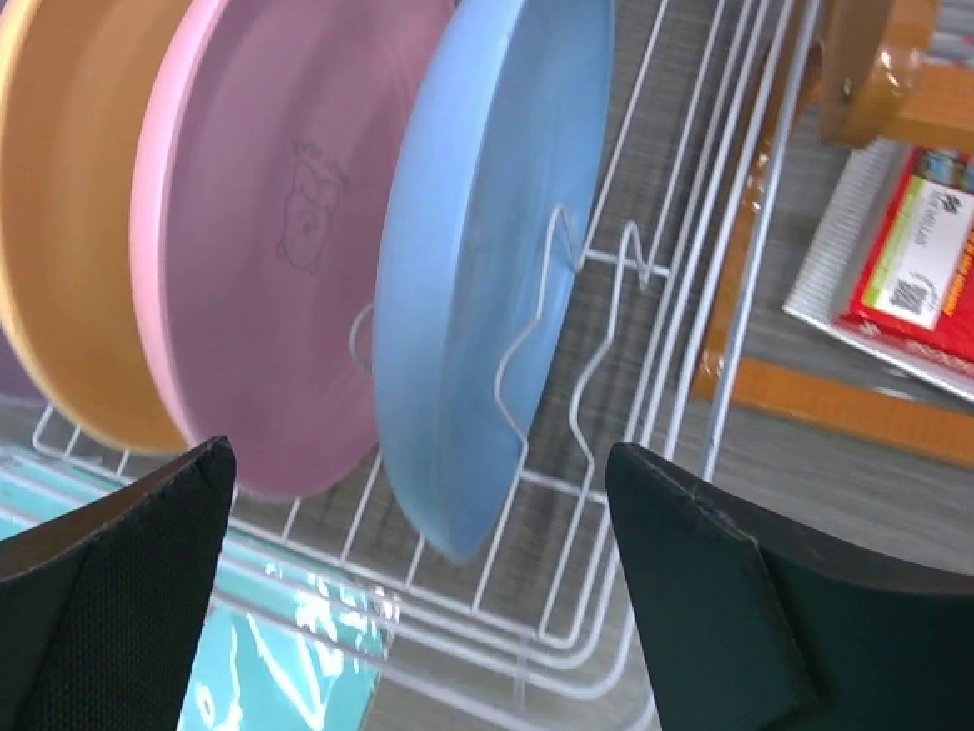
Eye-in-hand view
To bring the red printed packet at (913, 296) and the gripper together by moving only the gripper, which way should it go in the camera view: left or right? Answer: right
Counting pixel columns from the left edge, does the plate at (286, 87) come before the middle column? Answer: yes
